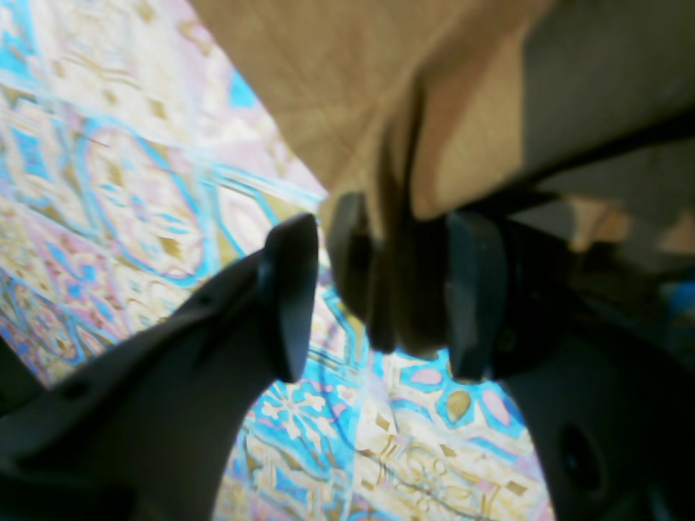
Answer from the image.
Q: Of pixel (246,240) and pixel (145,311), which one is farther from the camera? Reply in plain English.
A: In terms of distance to the camera, between pixel (145,311) and pixel (246,240) the larger belongs to pixel (145,311).
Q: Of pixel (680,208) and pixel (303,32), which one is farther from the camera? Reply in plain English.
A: In terms of distance to the camera, between pixel (303,32) and pixel (680,208) the larger belongs to pixel (303,32).
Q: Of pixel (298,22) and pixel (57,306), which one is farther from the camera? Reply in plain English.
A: In terms of distance to the camera, between pixel (57,306) and pixel (298,22) the larger belongs to pixel (57,306).
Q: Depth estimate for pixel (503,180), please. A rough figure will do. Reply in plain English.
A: Measured from the camera, pixel (503,180) is 9 centimeters away.
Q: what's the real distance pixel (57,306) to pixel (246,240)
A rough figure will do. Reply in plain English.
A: A straight line from pixel (57,306) to pixel (246,240) would be 26 centimeters long.
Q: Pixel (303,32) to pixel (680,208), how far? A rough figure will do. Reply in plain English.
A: Pixel (303,32) and pixel (680,208) are 11 centimeters apart.
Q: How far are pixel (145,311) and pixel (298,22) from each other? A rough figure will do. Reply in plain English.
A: The segment joining pixel (145,311) and pixel (298,22) has a length of 22 centimeters.
